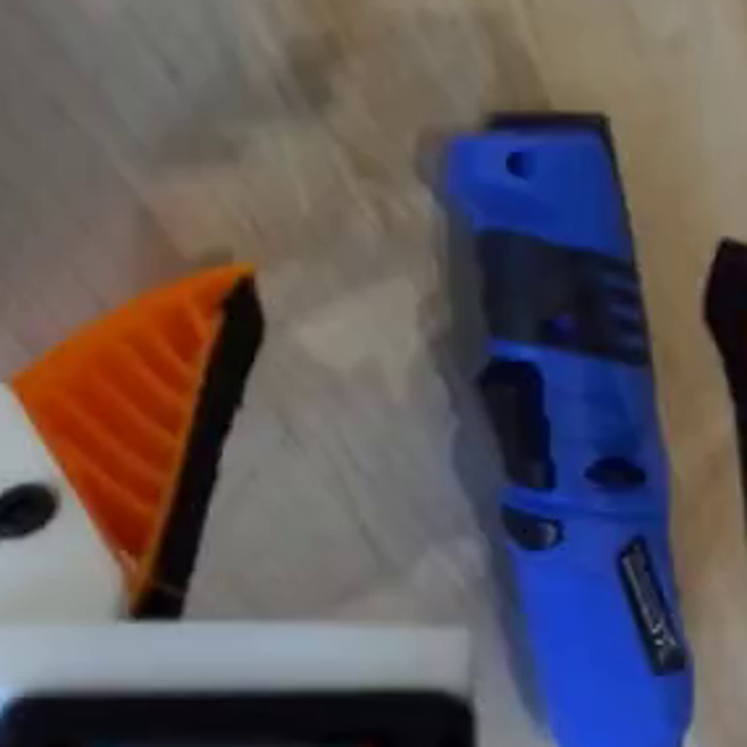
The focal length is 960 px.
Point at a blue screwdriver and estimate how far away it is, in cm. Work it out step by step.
Location: (562, 470)
Opposite edges: (497, 451), (658, 427)
Span in the image = √((658 - 497)² + (451 - 427)²) = 163 px
Real span ≈ 4.0 cm
Distance = focal length · real span / span in the image = 960 · 4.0 / 163 = 23.6 cm
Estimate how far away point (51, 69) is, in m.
0.190
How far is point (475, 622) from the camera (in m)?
0.288
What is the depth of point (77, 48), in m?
0.192
